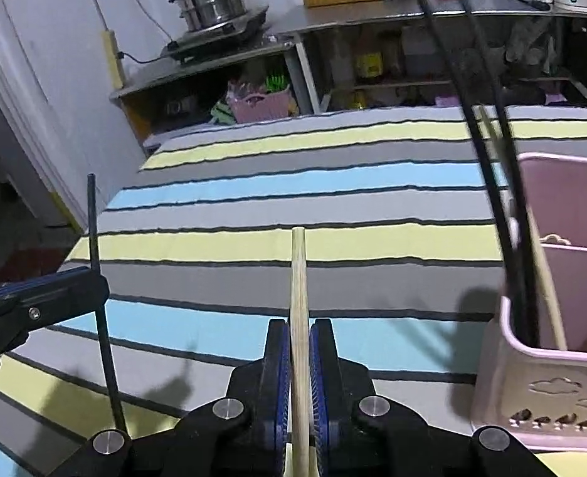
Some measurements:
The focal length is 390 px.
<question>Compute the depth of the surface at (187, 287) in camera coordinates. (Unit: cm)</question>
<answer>36.6cm</answer>
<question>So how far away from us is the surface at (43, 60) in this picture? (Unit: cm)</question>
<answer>100.1cm</answer>
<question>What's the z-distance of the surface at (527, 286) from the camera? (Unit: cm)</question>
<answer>14.5cm</answer>
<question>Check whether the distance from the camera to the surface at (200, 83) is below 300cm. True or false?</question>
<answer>True</answer>
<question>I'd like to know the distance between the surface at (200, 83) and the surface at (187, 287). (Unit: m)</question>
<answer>1.191m</answer>
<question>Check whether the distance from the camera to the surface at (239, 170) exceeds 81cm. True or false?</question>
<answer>False</answer>
